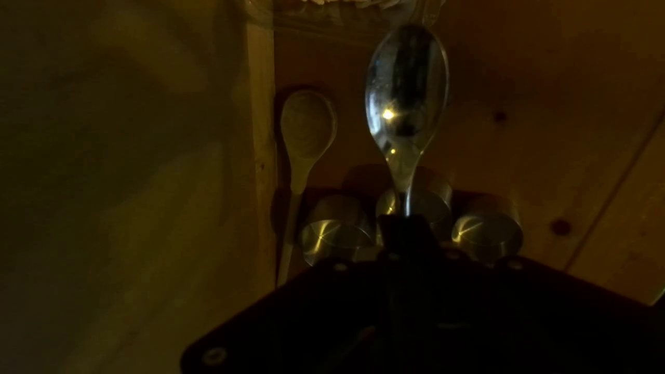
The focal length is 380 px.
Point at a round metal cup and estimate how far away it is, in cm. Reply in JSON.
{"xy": [335, 235], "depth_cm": 39.6}
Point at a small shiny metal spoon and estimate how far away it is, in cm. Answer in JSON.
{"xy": [405, 99], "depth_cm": 15.3}
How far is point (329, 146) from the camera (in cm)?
36.8
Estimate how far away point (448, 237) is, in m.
0.352
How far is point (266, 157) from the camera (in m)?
0.384
